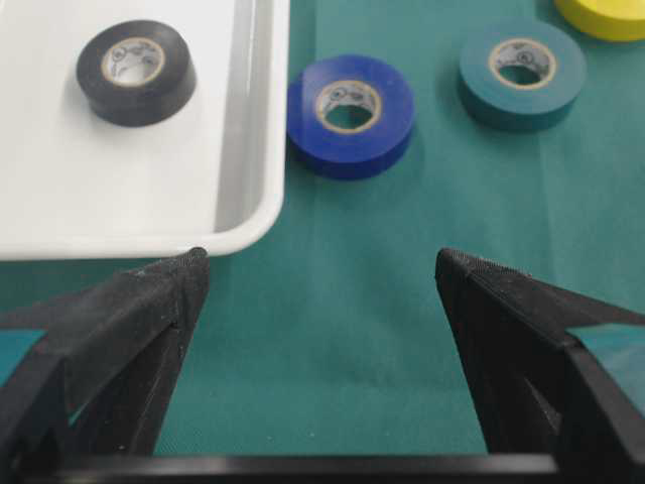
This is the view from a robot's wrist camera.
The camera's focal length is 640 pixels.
* **range to the point at <98, 83>:** 36.8 centimetres.
* **the point at <526, 335> distance from lens:** 11.1 centimetres.
* **depth to the point at <527, 389>:** 12.9 centimetres.
* **distance to the point at <308, 300> minus distance to the point at <608, 428>:** 23.7 centimetres.
